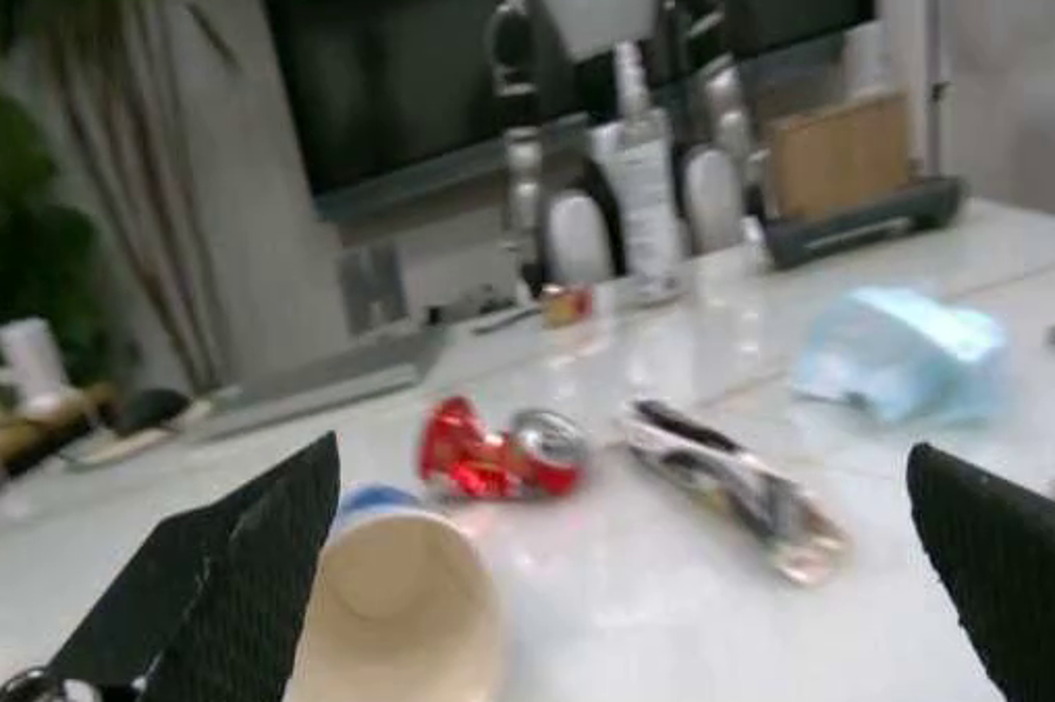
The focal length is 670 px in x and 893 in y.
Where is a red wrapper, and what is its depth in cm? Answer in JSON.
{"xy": [484, 447], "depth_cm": 46.7}
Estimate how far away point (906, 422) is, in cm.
40.1
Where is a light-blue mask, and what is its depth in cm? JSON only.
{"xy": [902, 352], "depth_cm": 38.9}
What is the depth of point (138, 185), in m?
2.370
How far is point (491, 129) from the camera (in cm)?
234.6
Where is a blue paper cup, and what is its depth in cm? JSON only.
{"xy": [403, 642], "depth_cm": 35.0}
